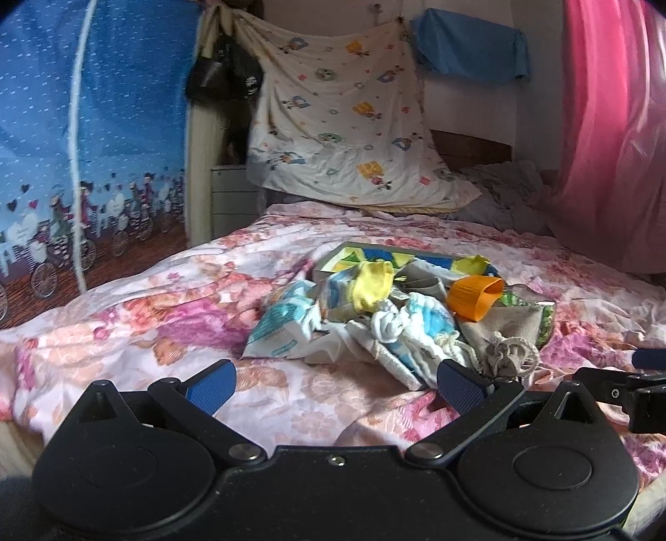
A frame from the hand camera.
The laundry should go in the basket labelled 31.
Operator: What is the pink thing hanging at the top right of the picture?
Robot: Curtain
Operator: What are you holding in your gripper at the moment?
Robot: Nothing
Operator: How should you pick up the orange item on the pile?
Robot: Grip its sides gently
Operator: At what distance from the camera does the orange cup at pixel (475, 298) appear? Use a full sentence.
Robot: The orange cup at pixel (475, 298) has a depth from the camera of 33.4cm.
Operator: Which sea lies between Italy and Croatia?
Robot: The Adriatic Sea
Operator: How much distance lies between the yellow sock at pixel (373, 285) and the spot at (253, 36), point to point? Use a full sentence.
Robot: The yellow sock at pixel (373, 285) and the spot at (253, 36) are 177.1cm apart.
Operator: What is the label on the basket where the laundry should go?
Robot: The basket is labelled 31.
